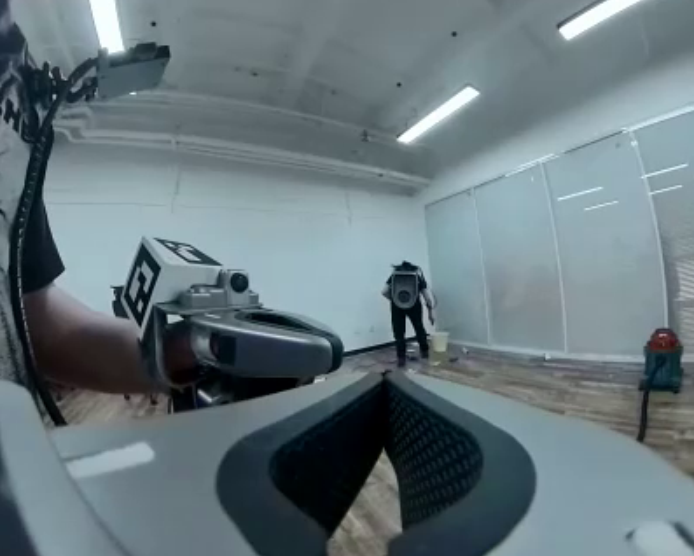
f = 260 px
- How much distance lies between the spot at (455, 49) and the spot at (481, 348), point to point (m)? A rough figure will do.
- 4.1 meters.
- Give me the range from the camera to the spot at (476, 207). Measure in m. A rough figure will do.
- 3.5 meters.
- What's the camera's distance to the spot at (455, 49) (m)? A rough figure will do.
- 2.3 meters.
- From this vantage point, how far off is the spot at (607, 408) (m)? A rough figure will do.
- 1.3 meters.
